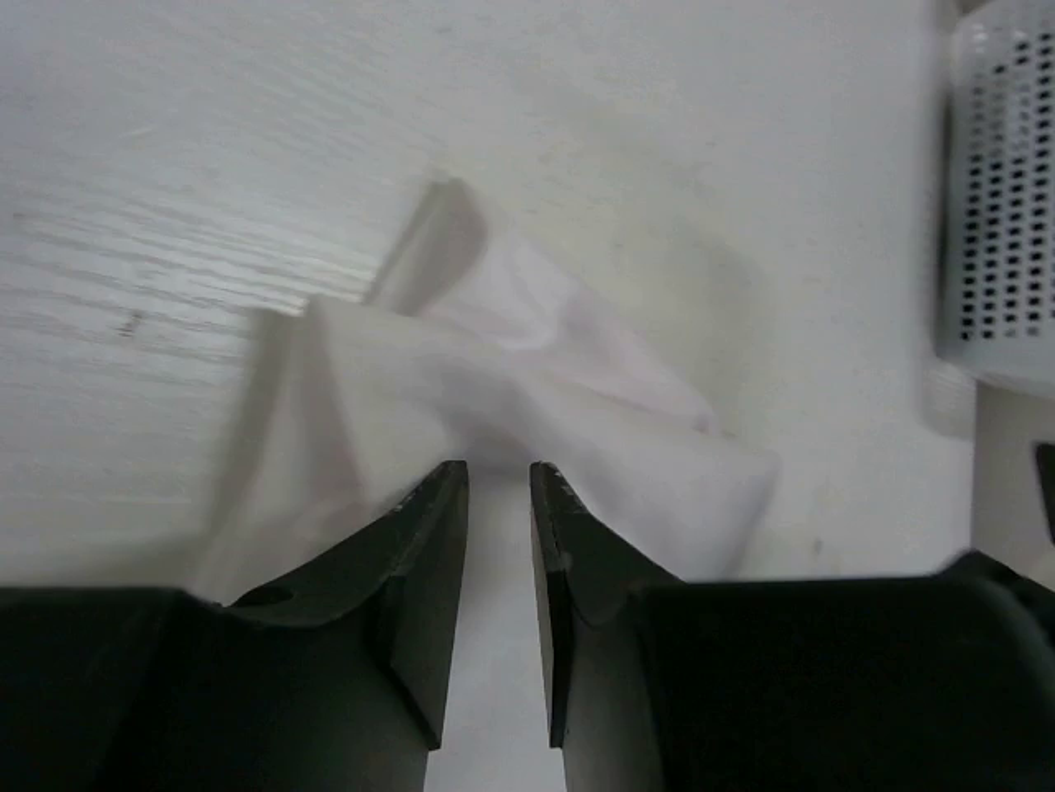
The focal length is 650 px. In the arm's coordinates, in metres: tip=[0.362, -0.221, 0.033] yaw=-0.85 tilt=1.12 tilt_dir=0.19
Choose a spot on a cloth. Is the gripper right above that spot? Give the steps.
Cloth: at (482, 358)
Spot straight below the gripper: (462, 473)
Offset right in the image ≈ 0.000 m
Offset up in the image ≈ 0.028 m
Image right, in the arm's axes = (cos(yaw), sin(yaw)) = (cos(-0.85), sin(-0.85)) = (0.660, -0.751)
Image up, in the arm's axes = (-sin(yaw), cos(yaw)) = (0.751, 0.660)
Move = offset right · image right + offset up · image up = 0.000 · (0.660, -0.751) + 0.028 · (0.751, 0.660) = (0.021, 0.018) m
New position = tip + move = (0.362, -0.221) + (0.021, 0.018) = (0.383, -0.203) m
Length of the move = √(0.021² + 0.018²) = 0.028 m
Lined up (within 0.02 m)? 0.028 ≥ 0.02, so no
